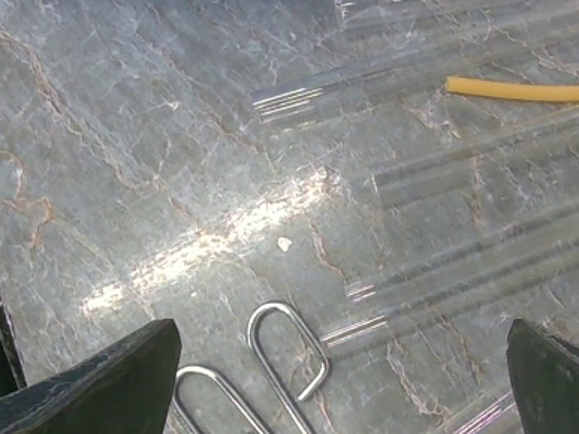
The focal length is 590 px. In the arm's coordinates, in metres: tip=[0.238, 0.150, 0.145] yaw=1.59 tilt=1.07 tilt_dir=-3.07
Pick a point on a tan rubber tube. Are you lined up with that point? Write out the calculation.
Tan rubber tube: pixel (489, 89)
Where the gripper would land if it went straight down: (369, 358)
Offset right in the image ≈ 0.062 m
Offset up in the image ≈ 0.132 m
Image right, in the arm's axes = (cos(yaw), sin(yaw)) = (cos(1.59), sin(1.59)) = (-0.019, 1.000)
Image up, in the arm's axes = (-sin(yaw), cos(yaw)) = (-1.000, -0.019)
Move = offset right × image right + offset up × image up = 0.062 × (-0.019, 1.000) + 0.132 × (-1.000, -0.019) = (-0.133, 0.059) m
Target = tip + move = (0.238, 0.150) + (-0.133, 0.059) = (0.105, 0.209) m
Length of the move = √((-0.133)² + 0.059²) = 0.145 m
Lined up (within 0.02 m)? 0.145 ≥ 0.02, so no
